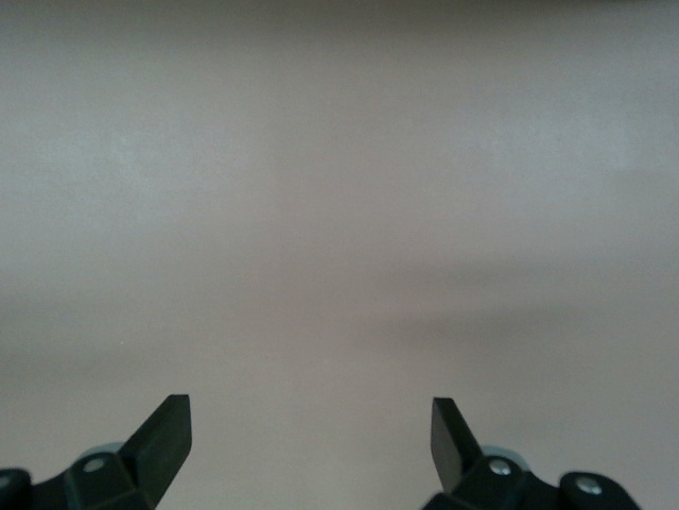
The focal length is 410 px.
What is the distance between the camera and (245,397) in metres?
0.576

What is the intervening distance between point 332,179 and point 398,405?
0.333m

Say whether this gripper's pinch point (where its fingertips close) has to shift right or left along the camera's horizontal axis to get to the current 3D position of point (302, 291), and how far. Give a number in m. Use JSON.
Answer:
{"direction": "left", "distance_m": 0.043}

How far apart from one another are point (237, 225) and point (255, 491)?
0.387m

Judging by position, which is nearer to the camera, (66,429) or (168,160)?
(168,160)

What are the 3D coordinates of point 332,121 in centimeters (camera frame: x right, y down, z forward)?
(-1.2, -17.5, 53.2)

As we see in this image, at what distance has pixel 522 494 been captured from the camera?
9.6 centimetres

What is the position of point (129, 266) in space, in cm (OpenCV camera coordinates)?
(-28.2, 1.3, 54.2)

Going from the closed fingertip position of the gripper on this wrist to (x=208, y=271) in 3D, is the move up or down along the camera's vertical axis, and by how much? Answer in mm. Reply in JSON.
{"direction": "up", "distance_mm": 40}

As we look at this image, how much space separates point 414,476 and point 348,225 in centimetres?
38.5

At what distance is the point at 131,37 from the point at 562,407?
0.776 metres

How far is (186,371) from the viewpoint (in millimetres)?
566

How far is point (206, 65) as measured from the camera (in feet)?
1.685

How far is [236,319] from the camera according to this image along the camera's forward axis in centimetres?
56.0

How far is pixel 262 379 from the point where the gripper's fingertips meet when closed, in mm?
437

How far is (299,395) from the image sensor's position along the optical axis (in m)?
0.580

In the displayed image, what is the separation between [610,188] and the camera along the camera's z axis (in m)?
0.563

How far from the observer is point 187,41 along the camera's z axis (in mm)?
509

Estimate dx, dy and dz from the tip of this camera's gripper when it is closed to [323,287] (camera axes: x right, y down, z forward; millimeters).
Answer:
(-15, -18, 397)

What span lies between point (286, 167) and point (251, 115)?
0.079m

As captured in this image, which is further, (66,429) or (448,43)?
(66,429)

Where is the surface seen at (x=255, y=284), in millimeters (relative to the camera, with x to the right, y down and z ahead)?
(-118, 37, 555)

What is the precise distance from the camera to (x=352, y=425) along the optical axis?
23.23 inches

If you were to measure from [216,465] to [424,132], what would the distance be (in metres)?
0.549

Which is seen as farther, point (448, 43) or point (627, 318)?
point (627, 318)
